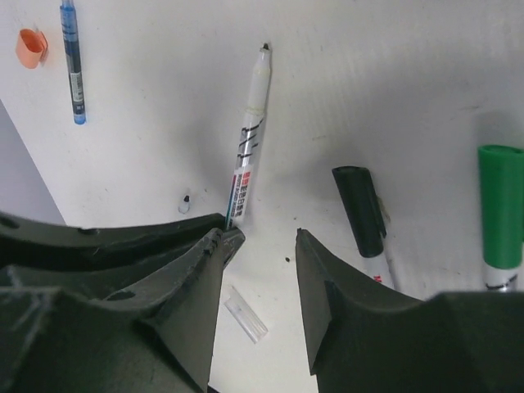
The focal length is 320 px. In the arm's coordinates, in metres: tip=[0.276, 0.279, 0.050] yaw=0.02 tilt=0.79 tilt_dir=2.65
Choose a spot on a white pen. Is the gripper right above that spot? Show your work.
White pen: at (255, 110)
Where the gripper would land: (300, 209)
Error right in the image: about -0.030 m
Error up in the image: about 0.048 m
Image right, in the arm's axes = (cos(yaw), sin(yaw)) = (cos(0.02), sin(0.02)) = (1.000, 0.020)
Image up, in the arm's axes = (-sin(yaw), cos(yaw)) = (-0.020, 1.000)
Move = error right * image right + error up * image up = -0.030 * (1.000, 0.020) + 0.048 * (-0.020, 1.000) = (-0.031, 0.047) m
Target = tip + move = (0.276, 0.279) + (-0.031, 0.047) = (0.245, 0.326) m
Distance to move = sqrt((-0.031)^2 + 0.047^2) = 0.056 m
Lined up (within 0.02 m)? 0.056 >= 0.02, so no
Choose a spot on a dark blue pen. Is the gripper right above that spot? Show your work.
Dark blue pen: at (68, 12)
Where the gripper would land: (300, 209)
Error right in the image: about -0.217 m
Error up in the image: about 0.092 m
Image right, in the arm's axes = (cos(yaw), sin(yaw)) = (cos(0.02), sin(0.02)) = (1.000, 0.020)
Image up, in the arm's axes = (-sin(yaw), cos(yaw)) = (-0.020, 1.000)
Move = error right * image right + error up * image up = -0.217 * (1.000, 0.020) + 0.092 * (-0.020, 1.000) = (-0.219, 0.088) m
Target = tip + move = (0.276, 0.279) + (-0.219, 0.088) = (0.057, 0.367) m
Distance to move = sqrt((-0.219)^2 + 0.088^2) = 0.236 m
Lined up (within 0.02 m)? 0.236 >= 0.02, so no
